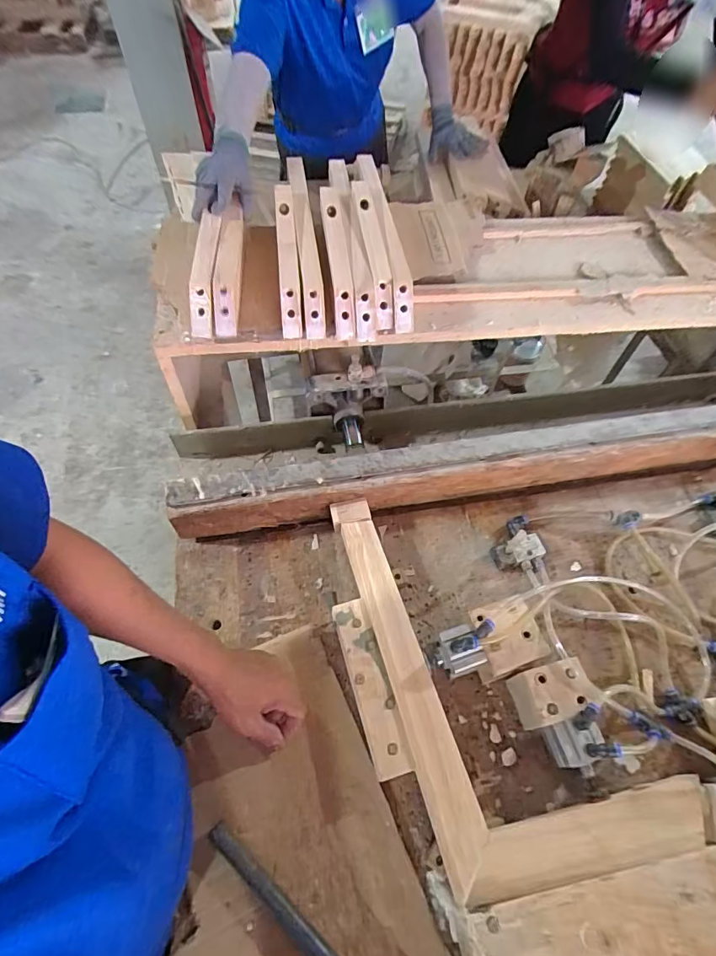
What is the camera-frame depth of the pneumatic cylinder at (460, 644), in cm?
59.7
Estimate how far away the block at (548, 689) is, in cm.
59.3
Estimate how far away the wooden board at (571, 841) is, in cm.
52.6
